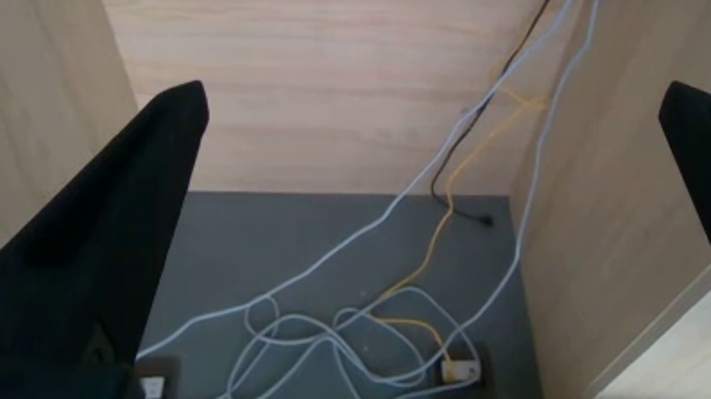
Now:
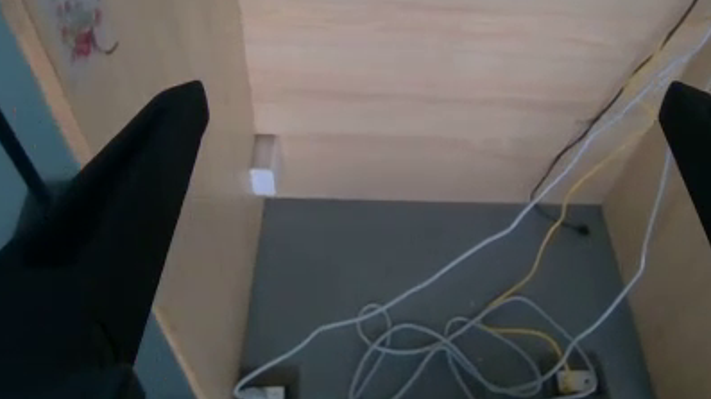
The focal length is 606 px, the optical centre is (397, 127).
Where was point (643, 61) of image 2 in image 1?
[516, 49]
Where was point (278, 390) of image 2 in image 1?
[157, 381]
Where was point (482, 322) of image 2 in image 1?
[371, 313]
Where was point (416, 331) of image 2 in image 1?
[303, 322]
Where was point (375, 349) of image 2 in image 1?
[259, 340]
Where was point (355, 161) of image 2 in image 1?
[250, 153]
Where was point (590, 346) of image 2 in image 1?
[478, 336]
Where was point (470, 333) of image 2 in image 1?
[357, 323]
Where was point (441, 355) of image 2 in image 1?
[325, 345]
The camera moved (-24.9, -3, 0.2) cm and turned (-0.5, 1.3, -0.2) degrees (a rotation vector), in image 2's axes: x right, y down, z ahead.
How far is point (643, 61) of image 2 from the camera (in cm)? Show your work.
Same point in image 1: (516, 49)
Lens distortion: small
With the camera's turn undone = (516, 49) rotated by (0.5, -1.3, 0.2) degrees = (502, 44)
Parallax in x = 502 - 643 = -141 px
Pixels from centre = 502 - 397 = 105 px
Depth = (focal length * move right - pixels from centre * move ahead) / parallax = (606 * (-24.9) - 105 * 0.2) / (-141) = (-15089.4 - 21) / (-141) = -15110.4 / (-141) = 107.2 cm
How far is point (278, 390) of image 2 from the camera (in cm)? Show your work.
Same point in image 1: (157, 381)
Lens distortion: small
With the camera's turn undone = (157, 381) rotated by (0.5, -1.3, 0.2) degrees = (141, 376)
Parallax in x = 141 - 278 = -137 px
Pixels from centre = 141 - 397 = -256 px
Depth = (focal length * move right - pixels from centre * move ahead) / parallax = (606 * (-24.9) - (-256) * 0.2) / (-137) = (-15089.4 - (-51.2)) / (-137) = -15038.2 / (-137) = 109.8 cm
